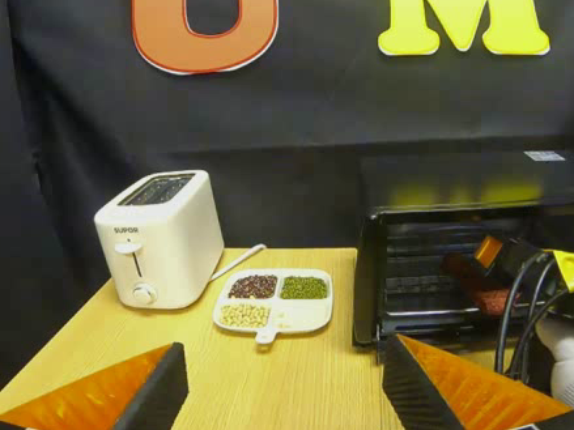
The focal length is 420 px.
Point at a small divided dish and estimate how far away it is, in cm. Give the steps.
Location: (272, 298)
Endpoints: (214, 307), (331, 304)
Size in pixels = sqrt((331 - 214)^2 + (307 - 304)^2) = 117 px
True size: about 14.6 cm
Depth = focal length * true size / size in pixels = 420 * 14.6 / 117 = 52.4 cm
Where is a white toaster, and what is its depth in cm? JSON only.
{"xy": [156, 224], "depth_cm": 46.9}
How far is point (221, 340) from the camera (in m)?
0.450
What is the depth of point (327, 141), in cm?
69.0
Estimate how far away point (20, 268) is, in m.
0.630
